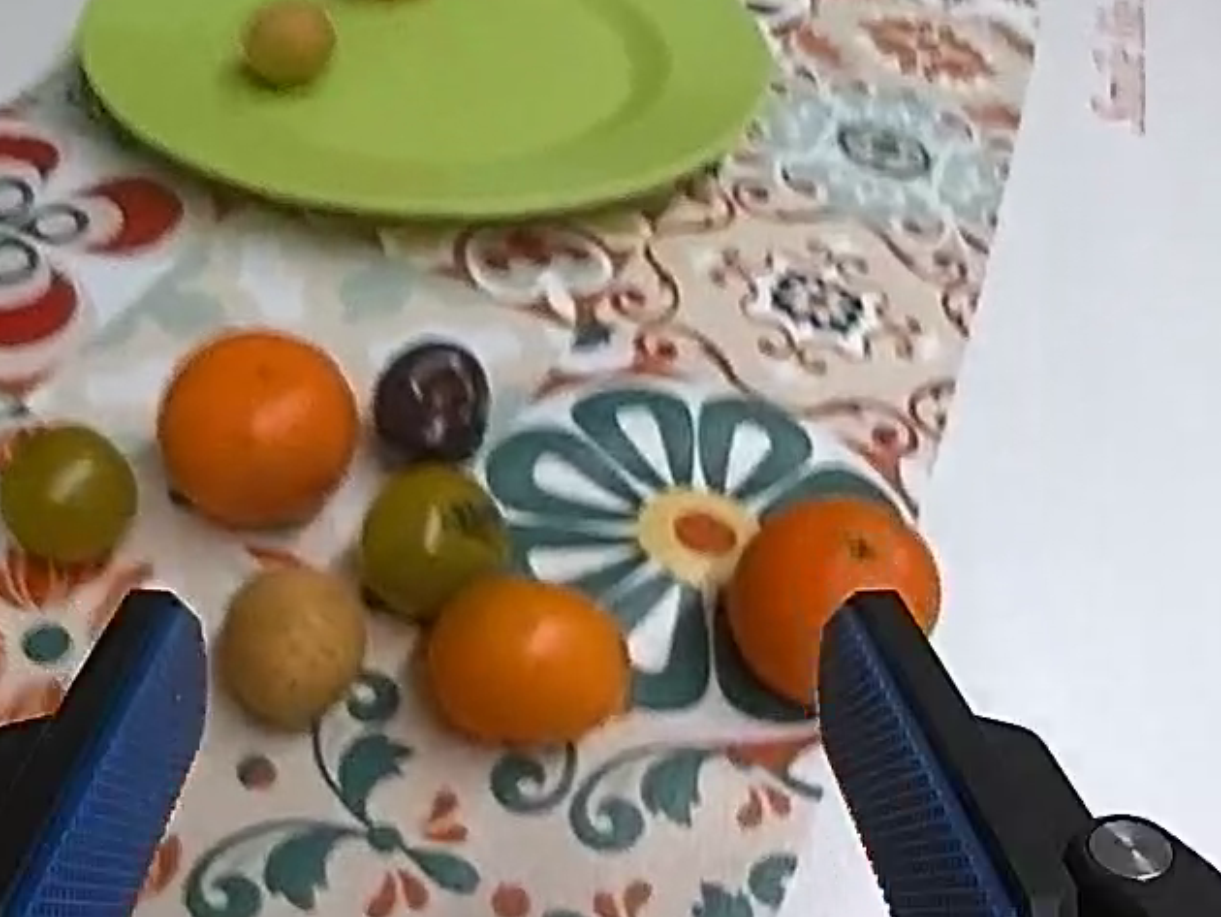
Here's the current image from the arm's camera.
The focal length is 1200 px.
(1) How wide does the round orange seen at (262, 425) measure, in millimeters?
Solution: Maybe 38 millimeters.
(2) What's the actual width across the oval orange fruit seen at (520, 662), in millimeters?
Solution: Probably around 35 millimeters.
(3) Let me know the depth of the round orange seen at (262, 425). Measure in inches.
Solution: Its depth is about 8.8 inches.
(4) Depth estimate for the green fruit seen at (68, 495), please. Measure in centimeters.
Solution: It's roughly 21.4 centimeters from the lens.
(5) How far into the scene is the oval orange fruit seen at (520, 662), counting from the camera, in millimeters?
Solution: Around 195 millimeters.
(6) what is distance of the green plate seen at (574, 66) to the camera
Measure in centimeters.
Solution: It's 38.6 centimeters away.
